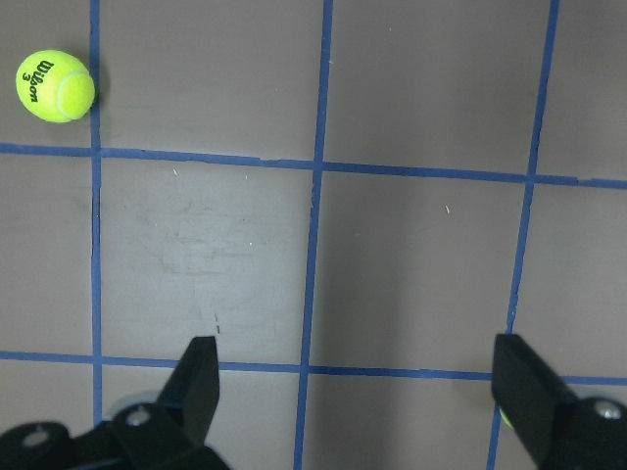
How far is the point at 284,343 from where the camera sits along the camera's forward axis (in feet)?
1.726

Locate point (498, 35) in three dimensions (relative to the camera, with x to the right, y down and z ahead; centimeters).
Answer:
(18.8, -21.0, 48.5)

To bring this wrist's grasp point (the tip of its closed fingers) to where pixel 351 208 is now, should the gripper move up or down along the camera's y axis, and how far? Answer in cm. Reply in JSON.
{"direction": "up", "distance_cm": 6.7}

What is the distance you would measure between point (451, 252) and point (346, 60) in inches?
9.43

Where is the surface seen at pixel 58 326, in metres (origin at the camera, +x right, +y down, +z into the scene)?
(-0.295, 0.104, 0.511)

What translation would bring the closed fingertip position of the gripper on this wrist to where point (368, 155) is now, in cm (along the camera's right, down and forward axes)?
(4.0, -12.4, 33.9)

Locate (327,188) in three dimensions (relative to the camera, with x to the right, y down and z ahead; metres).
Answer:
(0.007, -0.049, 0.501)

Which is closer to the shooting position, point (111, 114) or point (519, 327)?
point (111, 114)

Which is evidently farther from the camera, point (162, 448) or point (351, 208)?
point (351, 208)

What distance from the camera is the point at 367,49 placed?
48.1 centimetres

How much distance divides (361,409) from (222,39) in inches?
17.40

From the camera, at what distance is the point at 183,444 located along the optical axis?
0.085m

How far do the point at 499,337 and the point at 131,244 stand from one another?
446mm

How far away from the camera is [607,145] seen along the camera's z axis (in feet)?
1.668

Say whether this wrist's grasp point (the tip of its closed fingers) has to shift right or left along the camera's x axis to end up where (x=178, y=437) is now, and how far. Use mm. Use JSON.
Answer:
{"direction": "left", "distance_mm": 40}

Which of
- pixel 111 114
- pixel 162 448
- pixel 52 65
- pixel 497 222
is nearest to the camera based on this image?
pixel 162 448

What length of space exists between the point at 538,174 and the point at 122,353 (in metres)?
0.509

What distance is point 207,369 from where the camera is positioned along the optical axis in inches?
5.16

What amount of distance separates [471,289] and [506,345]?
0.411 metres

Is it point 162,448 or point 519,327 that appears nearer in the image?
point 162,448

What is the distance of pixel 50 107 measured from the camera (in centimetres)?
42.1

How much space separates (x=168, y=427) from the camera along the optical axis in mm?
96

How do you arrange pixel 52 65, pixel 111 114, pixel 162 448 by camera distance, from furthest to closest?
1. pixel 111 114
2. pixel 52 65
3. pixel 162 448

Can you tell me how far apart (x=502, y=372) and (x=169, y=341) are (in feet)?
1.483

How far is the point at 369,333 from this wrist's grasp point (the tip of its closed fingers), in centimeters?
38.0

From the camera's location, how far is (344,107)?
48.9 centimetres

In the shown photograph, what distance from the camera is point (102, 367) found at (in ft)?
1.709
